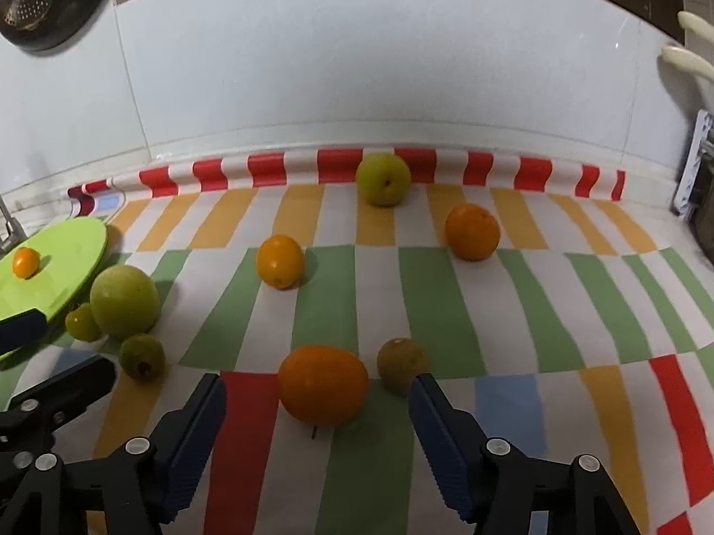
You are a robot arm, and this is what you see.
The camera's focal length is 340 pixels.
Suppose the robot is aiming for the small green fruit located at (x=142, y=356) but is positioned above the orange located at (x=323, y=383) by mistake. To fix this, should it move right or left?
=> Left.
On a slide of this picture viewed from its printed side, which way from the orange located at (x=323, y=383) is the small green fruit located at (x=142, y=356), right or left?
=> Left.
